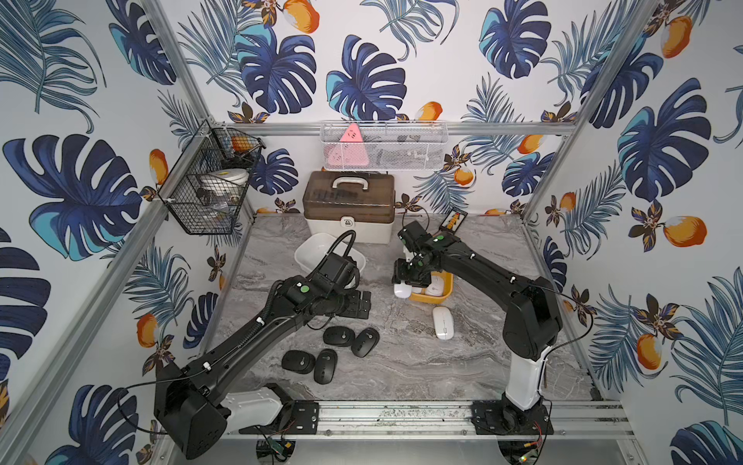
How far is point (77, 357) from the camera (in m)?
0.495
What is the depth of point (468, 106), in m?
0.912
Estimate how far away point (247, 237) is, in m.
1.213
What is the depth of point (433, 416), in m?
0.771
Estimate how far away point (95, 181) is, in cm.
56.4
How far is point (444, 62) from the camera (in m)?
0.814
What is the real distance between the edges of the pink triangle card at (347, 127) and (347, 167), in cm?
11.9
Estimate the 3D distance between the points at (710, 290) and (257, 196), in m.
1.341
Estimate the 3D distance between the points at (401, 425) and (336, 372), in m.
0.224
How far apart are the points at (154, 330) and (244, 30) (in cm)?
80.7
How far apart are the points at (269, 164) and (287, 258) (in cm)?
35.9
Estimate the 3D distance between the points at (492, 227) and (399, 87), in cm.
67.0
